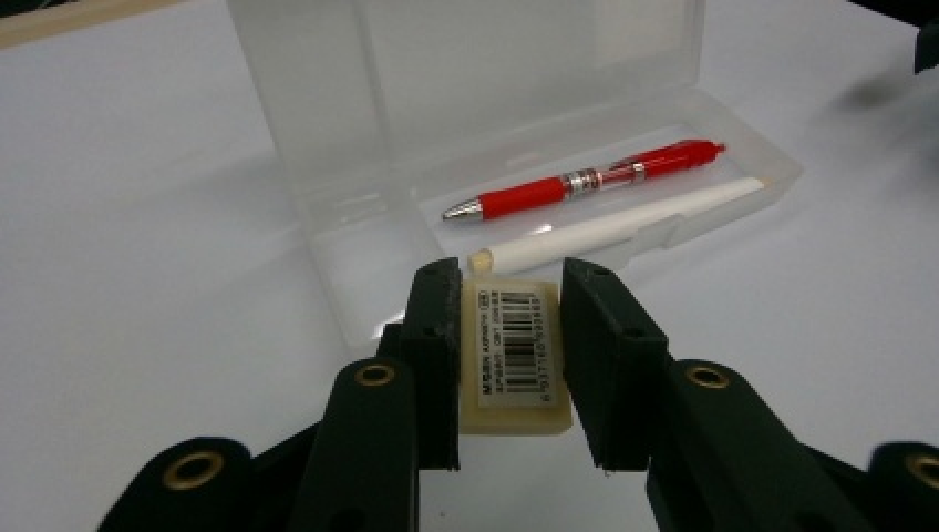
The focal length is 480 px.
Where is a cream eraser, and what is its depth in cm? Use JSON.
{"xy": [512, 389], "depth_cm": 8.5}
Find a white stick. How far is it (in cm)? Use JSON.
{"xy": [537, 249], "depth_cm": 18.8}
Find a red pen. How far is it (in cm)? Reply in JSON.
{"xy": [689, 154], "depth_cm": 23.0}
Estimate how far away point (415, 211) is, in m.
0.209
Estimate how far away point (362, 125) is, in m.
0.188
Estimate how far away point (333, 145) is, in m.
0.187
